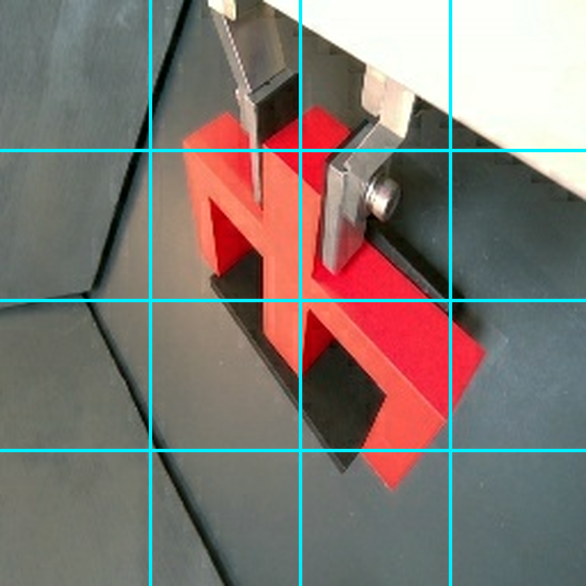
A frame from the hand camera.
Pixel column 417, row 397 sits 12.6 cm from the camera.
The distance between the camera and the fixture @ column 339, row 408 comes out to 19.5 cm.
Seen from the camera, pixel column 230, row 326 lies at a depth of 27.1 cm.
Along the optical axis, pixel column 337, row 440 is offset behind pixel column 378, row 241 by 2.9 cm.
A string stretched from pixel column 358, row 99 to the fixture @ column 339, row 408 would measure 13.6 cm.
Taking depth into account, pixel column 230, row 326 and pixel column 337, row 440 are 11.6 cm apart.
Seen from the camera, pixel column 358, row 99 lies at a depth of 21.2 cm.
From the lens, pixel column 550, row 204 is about 16.3 cm away.
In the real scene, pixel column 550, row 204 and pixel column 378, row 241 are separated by 8.2 cm, point to point.
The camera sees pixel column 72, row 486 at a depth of 30.0 cm.
